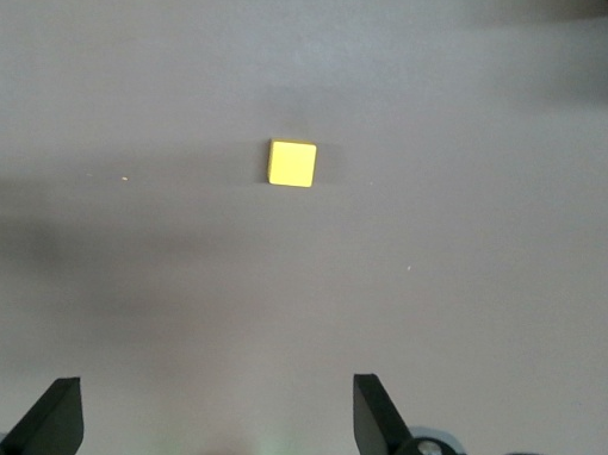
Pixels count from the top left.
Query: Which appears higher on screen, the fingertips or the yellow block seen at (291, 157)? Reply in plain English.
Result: The yellow block seen at (291, 157) is higher in the picture.
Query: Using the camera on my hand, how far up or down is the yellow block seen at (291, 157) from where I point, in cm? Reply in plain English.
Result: Approximately 8.4 cm up.
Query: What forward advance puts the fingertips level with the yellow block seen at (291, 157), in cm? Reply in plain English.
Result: 38.5 cm forward.
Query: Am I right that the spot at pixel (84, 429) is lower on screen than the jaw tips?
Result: Yes.
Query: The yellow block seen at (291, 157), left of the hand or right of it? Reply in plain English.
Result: Pretty sure it's right.
